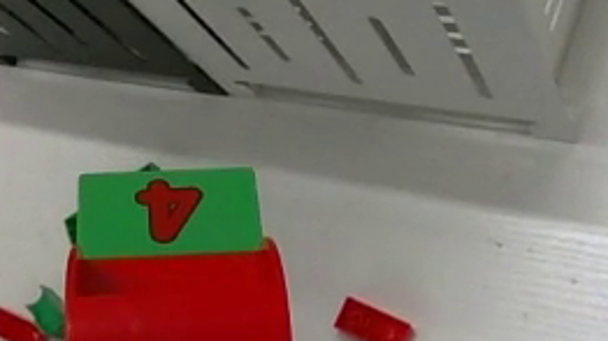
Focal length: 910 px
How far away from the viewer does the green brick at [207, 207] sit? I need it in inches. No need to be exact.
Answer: 6
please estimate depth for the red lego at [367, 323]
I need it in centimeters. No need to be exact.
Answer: 41
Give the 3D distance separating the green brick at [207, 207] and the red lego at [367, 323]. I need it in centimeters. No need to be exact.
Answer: 27
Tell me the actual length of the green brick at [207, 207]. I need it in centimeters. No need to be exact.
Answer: 3
